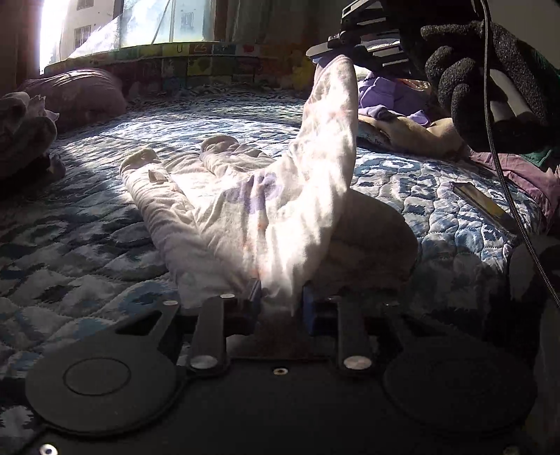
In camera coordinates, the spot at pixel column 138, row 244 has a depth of 21.5 cm.
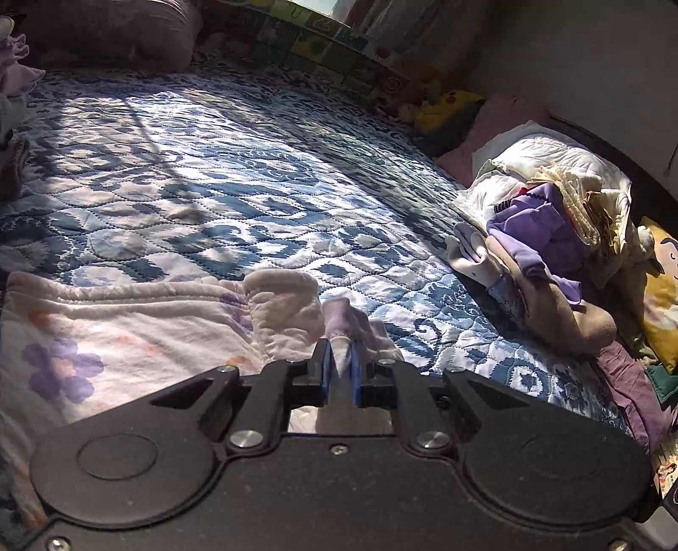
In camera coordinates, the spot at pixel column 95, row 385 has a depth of 13.1 cm.
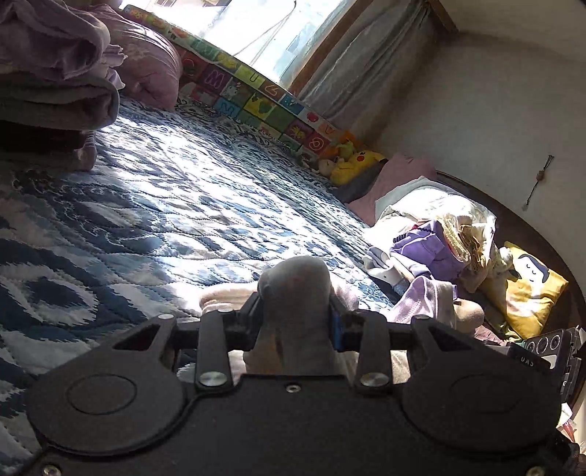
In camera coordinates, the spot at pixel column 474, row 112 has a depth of 136.1 cm.
